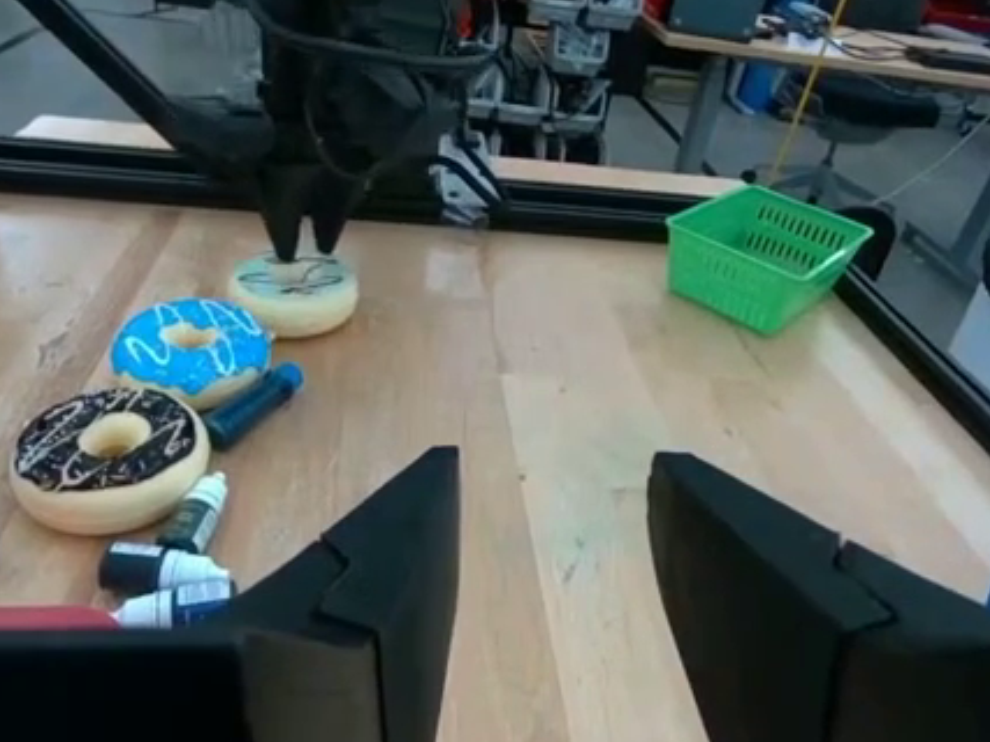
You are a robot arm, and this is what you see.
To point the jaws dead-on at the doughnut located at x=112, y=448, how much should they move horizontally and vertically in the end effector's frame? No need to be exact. 18 cm to the left / 11 cm down.
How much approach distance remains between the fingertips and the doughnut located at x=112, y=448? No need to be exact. ~21 cm.
